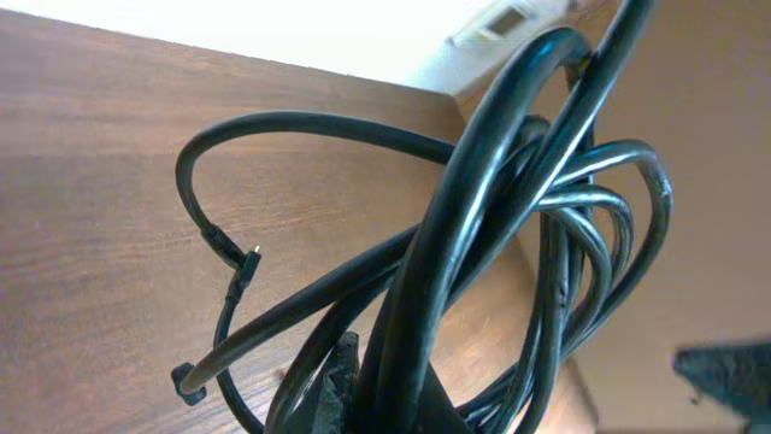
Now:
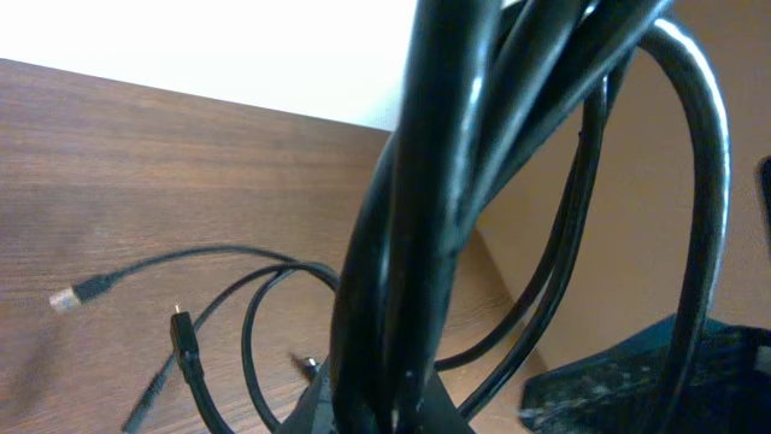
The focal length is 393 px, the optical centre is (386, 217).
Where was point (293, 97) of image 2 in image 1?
[332, 55]
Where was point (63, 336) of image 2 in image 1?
[170, 297]
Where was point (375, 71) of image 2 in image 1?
[413, 30]
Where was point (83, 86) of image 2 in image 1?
[142, 49]
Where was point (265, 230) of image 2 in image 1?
[318, 193]
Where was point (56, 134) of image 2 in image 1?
[127, 101]
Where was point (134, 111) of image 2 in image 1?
[190, 74]
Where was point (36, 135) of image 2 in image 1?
[112, 103]
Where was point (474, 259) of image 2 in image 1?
hidden
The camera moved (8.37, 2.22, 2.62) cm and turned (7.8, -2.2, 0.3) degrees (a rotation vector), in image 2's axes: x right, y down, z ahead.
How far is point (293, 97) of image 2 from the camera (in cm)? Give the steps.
Same point in image 1: (332, 55)
Lens distortion: small
With the camera's turn undone = (332, 55) rotated by (-7.8, 2.2, -0.3) degrees = (349, 115)
Shift in x = 349 − 293 = 56 px
Pixels from centre = 349 − 386 = -37 px
Depth = (focal length × move right − pixels from centre × move ahead) ÷ shift = (393 × 8.37 − (-37) × 2.62) ÷ 56 = (3289.41 − (-96.94)) ÷ 56 = 3386.35 ÷ 56 = 60.5 cm
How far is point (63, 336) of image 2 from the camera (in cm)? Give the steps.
Same point in image 1: (170, 297)
Lens distortion: small
With the camera's turn undone = (170, 297) rotated by (-7.8, 2.2, -0.3) degrees = (182, 354)
Shift in x = 182 − 63 = 119 px
Pixels from centre = 182 − 386 = -204 px
Depth = (focal length × move right − pixels from centre × move ahead) ÷ shift = (393 × 8.37 − (-204) × 2.62) ÷ 119 = (3289.41 − (-534.48)) ÷ 119 = 3823.89 ÷ 119 = 32.1 cm
